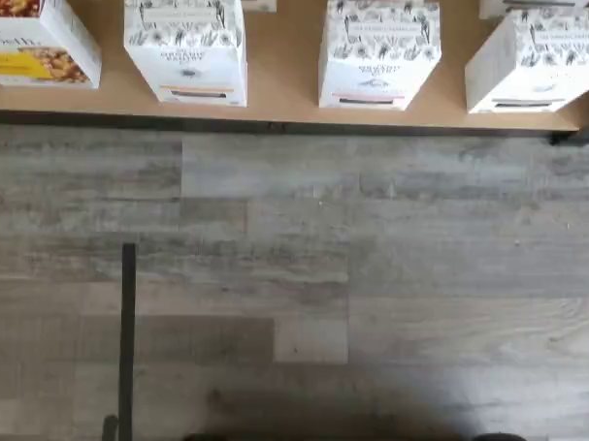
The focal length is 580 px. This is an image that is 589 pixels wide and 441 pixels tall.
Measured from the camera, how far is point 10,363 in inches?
32.41

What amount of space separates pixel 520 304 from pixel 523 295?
15 millimetres

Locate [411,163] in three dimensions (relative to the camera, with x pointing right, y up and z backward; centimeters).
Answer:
(17.4, 8.5, -86.9)

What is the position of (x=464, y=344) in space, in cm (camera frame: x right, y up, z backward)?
(24.2, -17.7, -83.4)

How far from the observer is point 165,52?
0.636 metres

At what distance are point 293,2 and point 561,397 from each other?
67.2 centimetres

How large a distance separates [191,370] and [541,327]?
503 mm

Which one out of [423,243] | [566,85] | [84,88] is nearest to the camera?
[566,85]

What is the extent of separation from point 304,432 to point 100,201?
44.0cm

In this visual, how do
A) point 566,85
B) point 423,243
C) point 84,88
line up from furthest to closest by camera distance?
point 423,243 → point 84,88 → point 566,85

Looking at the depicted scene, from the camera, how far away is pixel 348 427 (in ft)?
2.679

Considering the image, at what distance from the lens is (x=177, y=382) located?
2.701 ft

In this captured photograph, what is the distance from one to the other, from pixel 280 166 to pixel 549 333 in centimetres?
45.6

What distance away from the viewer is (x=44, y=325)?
0.831 metres

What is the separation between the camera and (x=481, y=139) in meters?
0.875

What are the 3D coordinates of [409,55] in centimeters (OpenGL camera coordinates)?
(12.3, 17.5, -62.6)

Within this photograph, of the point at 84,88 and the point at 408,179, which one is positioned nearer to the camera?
the point at 84,88

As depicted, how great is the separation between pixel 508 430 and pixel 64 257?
2.213 ft

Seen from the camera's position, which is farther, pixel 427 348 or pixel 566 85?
pixel 427 348

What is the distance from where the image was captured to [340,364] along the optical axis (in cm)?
82.7

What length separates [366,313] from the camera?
837 millimetres

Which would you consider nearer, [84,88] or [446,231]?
[84,88]

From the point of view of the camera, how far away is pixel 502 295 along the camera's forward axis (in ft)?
2.771
